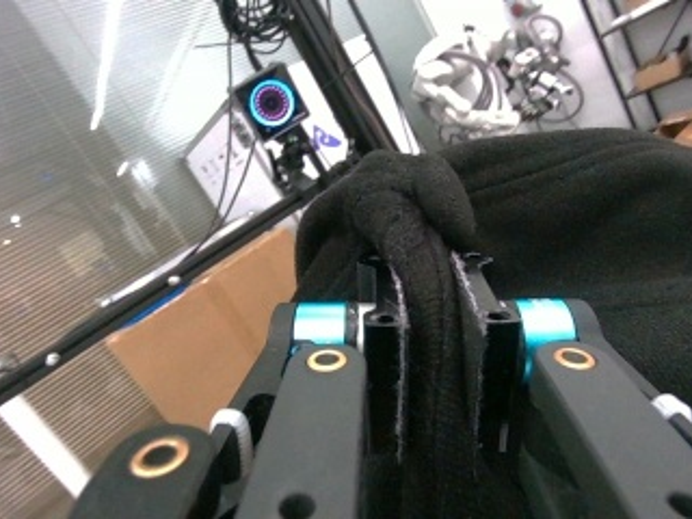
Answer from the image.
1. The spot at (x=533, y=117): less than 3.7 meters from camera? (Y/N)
Y
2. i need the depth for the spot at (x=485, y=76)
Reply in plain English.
Estimated at 2.67 meters.
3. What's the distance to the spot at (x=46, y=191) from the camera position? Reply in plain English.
That's 2.35 meters.
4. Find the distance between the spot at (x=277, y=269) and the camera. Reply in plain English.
About 1.75 meters from the camera.
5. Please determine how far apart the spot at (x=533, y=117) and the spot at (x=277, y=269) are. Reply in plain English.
I'd say 1.78 meters.
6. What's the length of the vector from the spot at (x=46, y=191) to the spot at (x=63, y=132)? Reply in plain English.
My estimate is 0.30 meters.
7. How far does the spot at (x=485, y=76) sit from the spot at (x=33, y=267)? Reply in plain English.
I'd say 2.57 meters.
